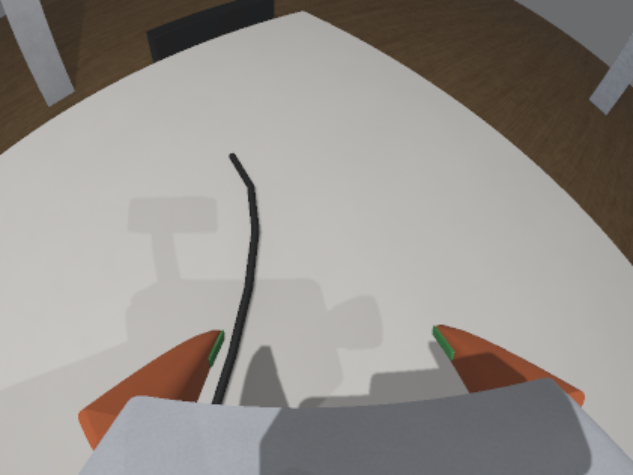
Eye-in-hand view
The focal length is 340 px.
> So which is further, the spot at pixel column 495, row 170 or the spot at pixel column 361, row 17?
The spot at pixel column 361, row 17.
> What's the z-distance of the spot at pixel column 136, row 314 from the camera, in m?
0.208 m.
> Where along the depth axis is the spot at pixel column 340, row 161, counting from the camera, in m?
0.293 m.
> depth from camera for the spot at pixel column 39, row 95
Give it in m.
1.251 m.
